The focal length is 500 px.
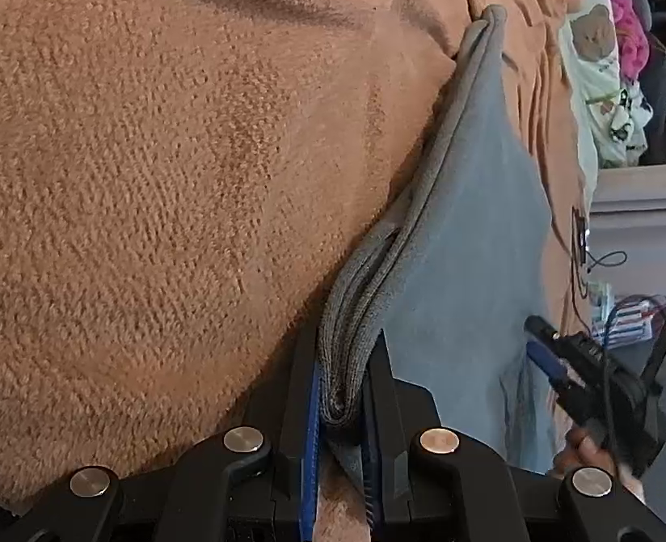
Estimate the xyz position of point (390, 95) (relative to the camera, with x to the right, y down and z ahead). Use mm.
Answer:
(22, -66, 180)

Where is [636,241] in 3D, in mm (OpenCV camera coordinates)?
(1206, -86, 1719)

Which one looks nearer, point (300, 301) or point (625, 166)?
point (300, 301)

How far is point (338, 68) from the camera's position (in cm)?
13.9

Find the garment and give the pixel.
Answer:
[461,218]

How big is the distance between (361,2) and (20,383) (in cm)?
14.6

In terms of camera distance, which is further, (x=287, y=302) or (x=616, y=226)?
(x=616, y=226)

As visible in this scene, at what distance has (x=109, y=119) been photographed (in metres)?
0.074

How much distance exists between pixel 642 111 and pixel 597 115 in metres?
0.219

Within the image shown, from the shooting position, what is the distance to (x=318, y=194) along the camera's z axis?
0.133 metres

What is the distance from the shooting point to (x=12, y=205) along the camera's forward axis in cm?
6.0

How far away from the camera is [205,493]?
0.223 ft

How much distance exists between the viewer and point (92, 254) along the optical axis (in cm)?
7.4

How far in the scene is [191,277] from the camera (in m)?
0.093

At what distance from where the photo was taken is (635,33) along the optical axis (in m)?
1.425

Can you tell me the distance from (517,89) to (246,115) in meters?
0.506

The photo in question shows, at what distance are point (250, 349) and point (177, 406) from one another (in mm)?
24

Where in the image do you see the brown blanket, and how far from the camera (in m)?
(49, 57), 0.061 m

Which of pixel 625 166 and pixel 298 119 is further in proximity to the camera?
pixel 625 166
